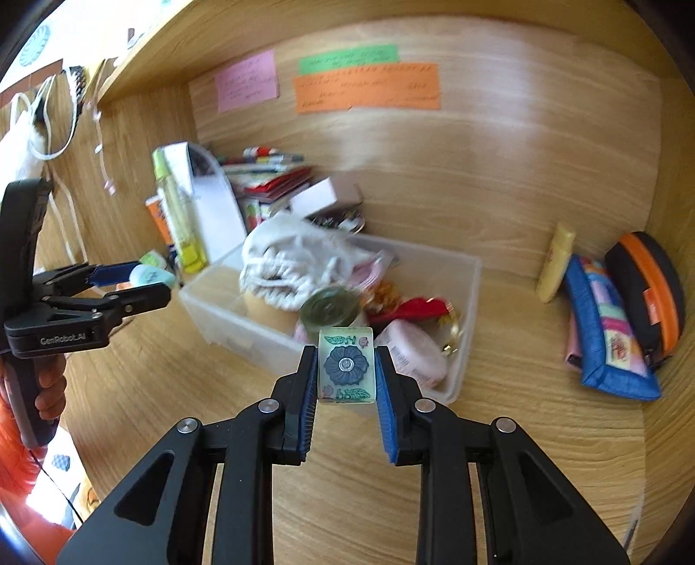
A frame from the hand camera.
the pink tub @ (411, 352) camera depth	7.0 inches
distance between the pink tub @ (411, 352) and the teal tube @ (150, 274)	8.6 inches
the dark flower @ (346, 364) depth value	4.5 inches
